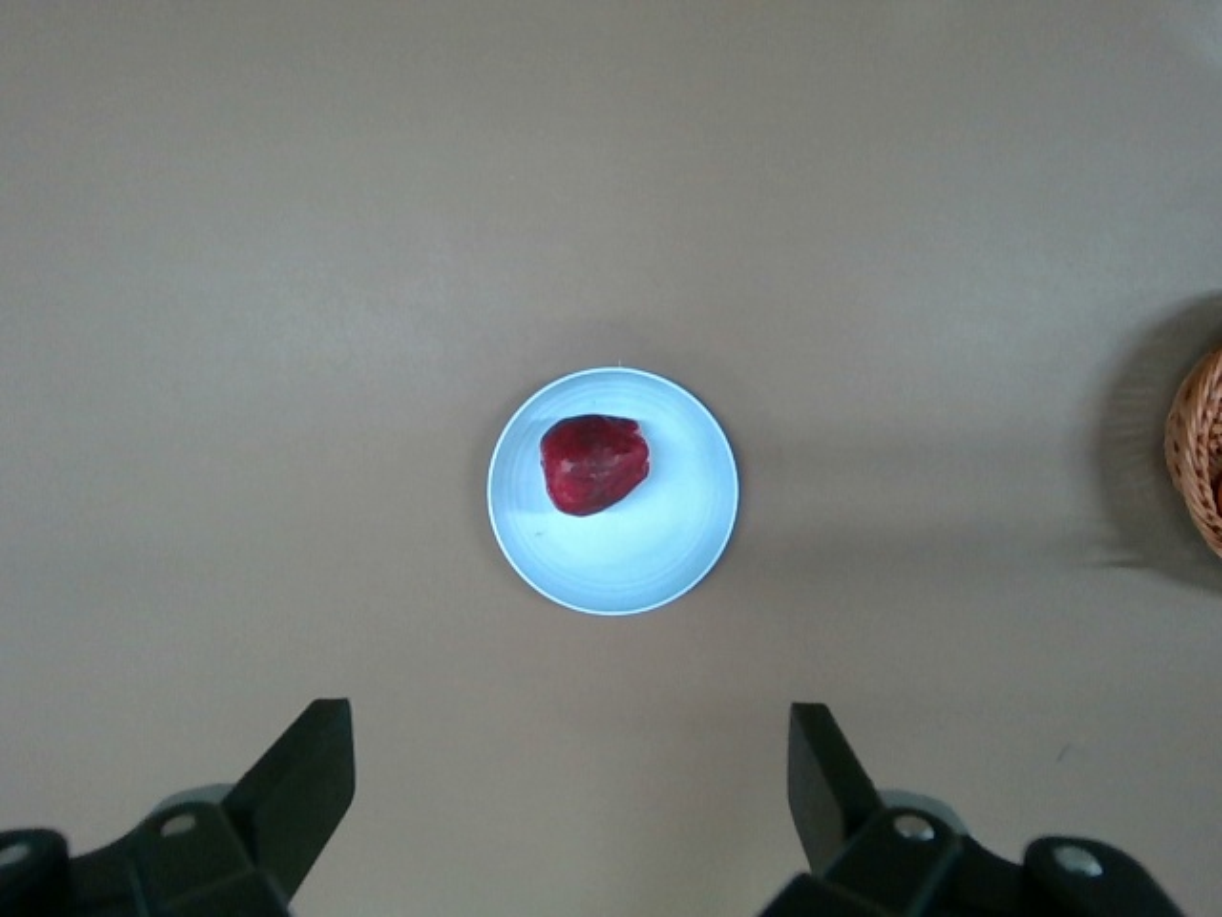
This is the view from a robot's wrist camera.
(1) Judging by true size rather than image size, which is smaller: the blue plate seen at (625,558) or the dark red apple?
Solution: The dark red apple.
(2) Which way must the dark red apple move to reach the wicker basket seen at (1194,421), left or right?
Solution: Right.
(3) The blue plate seen at (625,558) is fixed in place; which horizontal direction should the wicker basket seen at (1194,421) be shifted to reach it?
Solution: Left.
